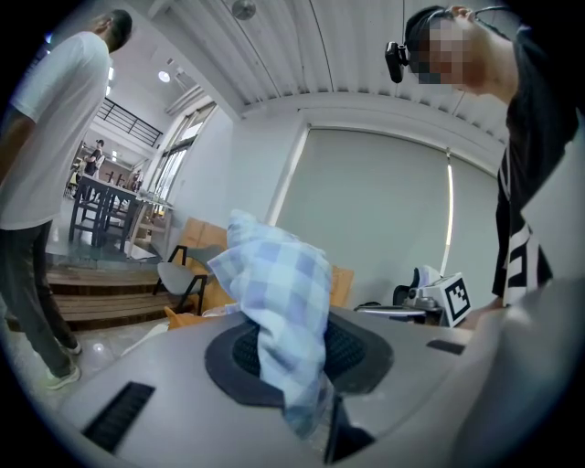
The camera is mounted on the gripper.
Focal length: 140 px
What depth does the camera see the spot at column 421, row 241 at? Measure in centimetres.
Roughly 101.0 cm.
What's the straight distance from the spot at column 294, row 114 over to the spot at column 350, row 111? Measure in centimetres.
Roughly 70.2 cm.
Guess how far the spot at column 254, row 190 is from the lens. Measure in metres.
Roughly 1.394 m.
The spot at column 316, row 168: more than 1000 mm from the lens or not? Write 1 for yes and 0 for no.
1
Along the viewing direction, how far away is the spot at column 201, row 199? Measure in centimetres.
Roughly 165.8 cm.
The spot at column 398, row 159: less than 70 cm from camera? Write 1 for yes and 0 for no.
0
